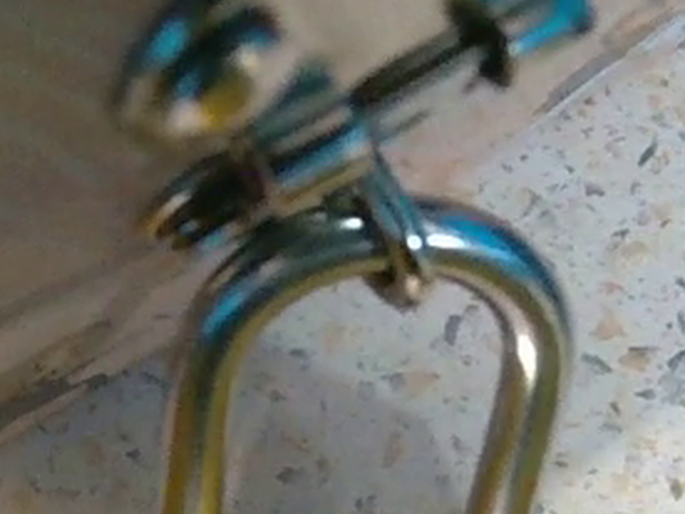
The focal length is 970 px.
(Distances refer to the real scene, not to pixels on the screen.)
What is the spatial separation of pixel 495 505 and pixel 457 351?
1.74 inches

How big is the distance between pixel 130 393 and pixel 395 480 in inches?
1.18

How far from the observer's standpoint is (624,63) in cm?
12.1

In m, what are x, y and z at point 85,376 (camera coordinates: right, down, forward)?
(-0.026, 0.012, 0.095)

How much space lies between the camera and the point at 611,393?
11.0 cm

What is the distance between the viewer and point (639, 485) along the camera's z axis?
108 millimetres

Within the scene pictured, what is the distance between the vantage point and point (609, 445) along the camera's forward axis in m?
0.109

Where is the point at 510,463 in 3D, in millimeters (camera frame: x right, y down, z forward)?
(11, 13, 63)

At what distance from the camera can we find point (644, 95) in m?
0.120

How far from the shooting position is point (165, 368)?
4.03 inches

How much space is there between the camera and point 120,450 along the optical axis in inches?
3.92

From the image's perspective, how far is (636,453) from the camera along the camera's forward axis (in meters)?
0.109

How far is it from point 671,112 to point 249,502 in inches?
2.67

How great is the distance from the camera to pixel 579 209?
11.5cm

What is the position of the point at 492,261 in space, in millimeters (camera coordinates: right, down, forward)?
(8, 0, 53)

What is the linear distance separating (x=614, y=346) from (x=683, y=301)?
10mm
